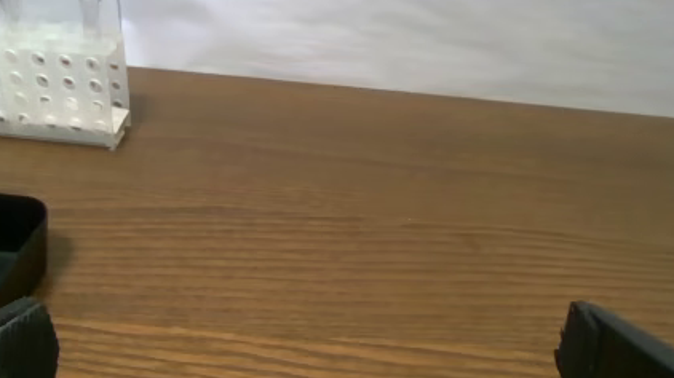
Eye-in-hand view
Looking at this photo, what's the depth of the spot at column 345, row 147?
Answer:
51.3 centimetres
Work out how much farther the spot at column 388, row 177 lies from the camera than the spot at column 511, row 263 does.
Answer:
7.7 centimetres
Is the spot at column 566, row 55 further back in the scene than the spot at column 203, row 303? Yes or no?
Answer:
Yes
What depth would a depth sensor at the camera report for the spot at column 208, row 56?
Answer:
60.2 centimetres
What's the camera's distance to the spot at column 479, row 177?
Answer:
50.1 centimetres
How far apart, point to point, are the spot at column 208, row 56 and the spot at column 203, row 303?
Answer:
36.4 centimetres
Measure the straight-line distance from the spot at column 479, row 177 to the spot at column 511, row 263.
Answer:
11.9 centimetres
